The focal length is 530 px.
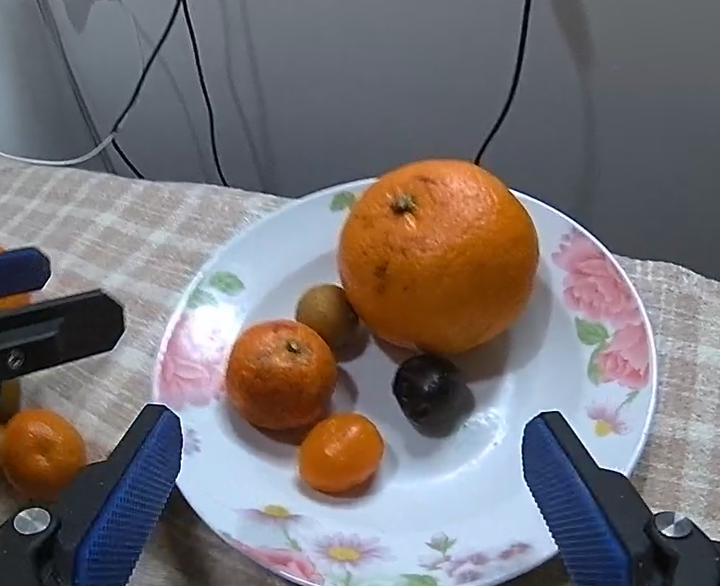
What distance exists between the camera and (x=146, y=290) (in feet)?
0.84

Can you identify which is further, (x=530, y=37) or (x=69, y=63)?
(x=69, y=63)

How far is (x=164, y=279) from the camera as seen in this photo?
26.0 centimetres

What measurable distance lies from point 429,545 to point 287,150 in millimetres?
395

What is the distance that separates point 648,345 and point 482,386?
6.3cm

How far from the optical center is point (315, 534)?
0.14 meters

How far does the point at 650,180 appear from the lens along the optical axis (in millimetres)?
337

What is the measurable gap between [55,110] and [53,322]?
0.50 m

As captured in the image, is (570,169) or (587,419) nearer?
(587,419)

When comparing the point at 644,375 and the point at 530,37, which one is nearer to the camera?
the point at 644,375

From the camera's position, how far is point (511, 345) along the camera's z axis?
0.647 feet

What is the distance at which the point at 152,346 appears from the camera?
23.0 cm

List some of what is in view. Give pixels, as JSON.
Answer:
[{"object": "floral plate", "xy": [515, 490]}]

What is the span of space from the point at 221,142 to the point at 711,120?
1.407 ft

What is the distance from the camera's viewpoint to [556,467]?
3.71 inches

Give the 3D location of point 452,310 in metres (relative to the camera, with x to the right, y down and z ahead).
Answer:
(0.029, 0.005, 0.166)

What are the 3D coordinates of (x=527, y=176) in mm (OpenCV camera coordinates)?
(129, -89, 384)

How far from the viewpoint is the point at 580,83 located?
31.1 cm
